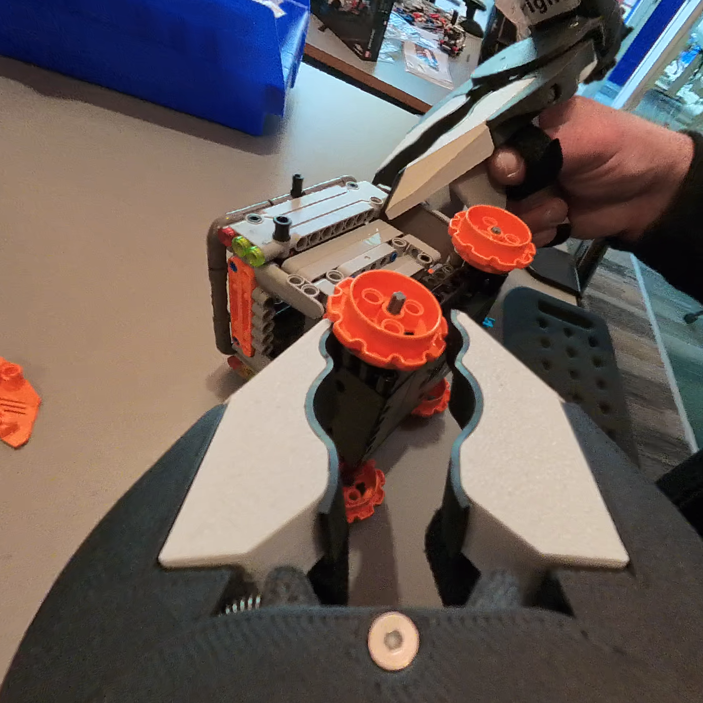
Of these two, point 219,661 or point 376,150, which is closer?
point 219,661

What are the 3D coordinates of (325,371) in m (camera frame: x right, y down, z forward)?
(-0.006, 0.005, 0.104)

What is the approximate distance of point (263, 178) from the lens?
14.05 inches

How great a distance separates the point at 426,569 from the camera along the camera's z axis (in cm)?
20.6

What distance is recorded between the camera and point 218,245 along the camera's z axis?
0.578 feet

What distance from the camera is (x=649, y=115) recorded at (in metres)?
3.410

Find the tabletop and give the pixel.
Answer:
[70, 242]

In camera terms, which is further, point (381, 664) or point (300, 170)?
point (300, 170)

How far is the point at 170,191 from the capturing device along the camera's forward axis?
319 mm

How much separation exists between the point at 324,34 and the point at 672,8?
3769 mm

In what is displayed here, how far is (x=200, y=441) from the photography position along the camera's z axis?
0.282 ft

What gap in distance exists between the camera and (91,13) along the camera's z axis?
0.320 m

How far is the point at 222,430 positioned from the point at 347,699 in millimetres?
56

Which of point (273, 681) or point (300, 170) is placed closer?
point (273, 681)

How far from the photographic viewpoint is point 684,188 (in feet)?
0.788

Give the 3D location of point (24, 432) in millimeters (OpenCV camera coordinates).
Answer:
(-146, 37, 201)

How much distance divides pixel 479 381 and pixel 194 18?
0.357 meters

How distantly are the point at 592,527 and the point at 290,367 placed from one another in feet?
0.246
